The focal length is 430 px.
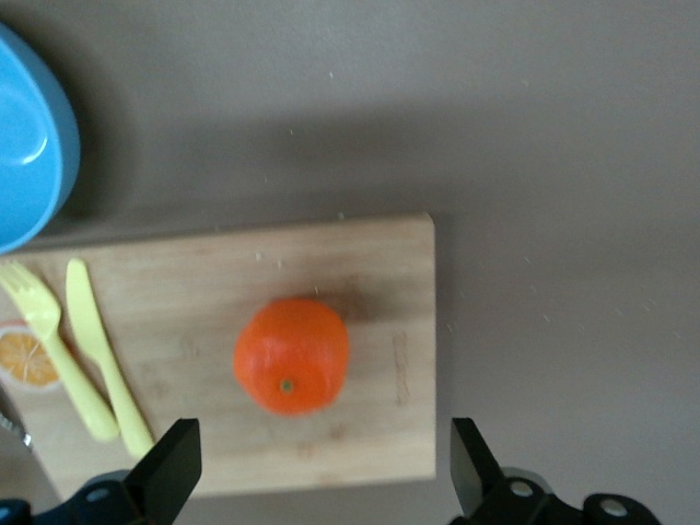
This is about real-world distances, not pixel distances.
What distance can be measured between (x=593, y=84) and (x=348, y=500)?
386mm

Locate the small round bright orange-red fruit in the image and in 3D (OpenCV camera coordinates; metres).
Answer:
(292, 354), at (-0.035, 0.050, 0.244)

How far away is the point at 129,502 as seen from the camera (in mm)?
101

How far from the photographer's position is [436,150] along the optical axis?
267 millimetres

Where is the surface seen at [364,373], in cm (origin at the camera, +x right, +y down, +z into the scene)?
(0.9, 8.0, 32.0)

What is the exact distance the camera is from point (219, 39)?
0.238 m

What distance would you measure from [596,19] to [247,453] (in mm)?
390

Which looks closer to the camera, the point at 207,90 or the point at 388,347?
the point at 207,90

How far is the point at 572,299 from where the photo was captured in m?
0.314

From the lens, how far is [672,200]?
285mm

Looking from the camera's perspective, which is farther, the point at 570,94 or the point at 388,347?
the point at 388,347

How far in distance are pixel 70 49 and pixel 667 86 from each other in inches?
13.82

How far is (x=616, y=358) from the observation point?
337 mm

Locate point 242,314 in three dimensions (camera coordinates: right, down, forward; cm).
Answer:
(-7.8, 3.3, 29.6)

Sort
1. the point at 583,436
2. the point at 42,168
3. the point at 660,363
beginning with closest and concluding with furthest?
the point at 42,168 < the point at 660,363 < the point at 583,436

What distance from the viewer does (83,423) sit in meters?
0.331

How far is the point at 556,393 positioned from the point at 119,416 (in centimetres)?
34.9

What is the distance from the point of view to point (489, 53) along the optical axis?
24.5cm
